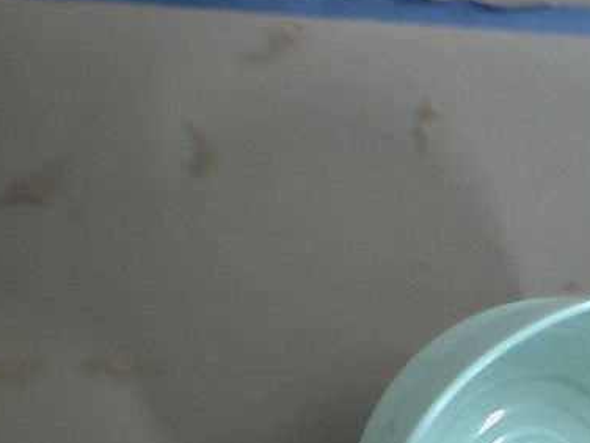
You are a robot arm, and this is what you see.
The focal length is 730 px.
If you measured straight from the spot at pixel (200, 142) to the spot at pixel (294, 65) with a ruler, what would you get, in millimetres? 36 millimetres
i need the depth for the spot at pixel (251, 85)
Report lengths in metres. 0.212 metres
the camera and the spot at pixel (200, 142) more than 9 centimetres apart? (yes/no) yes
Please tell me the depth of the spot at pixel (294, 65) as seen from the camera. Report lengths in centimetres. 21.5 centimetres
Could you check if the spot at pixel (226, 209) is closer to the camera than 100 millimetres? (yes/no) no
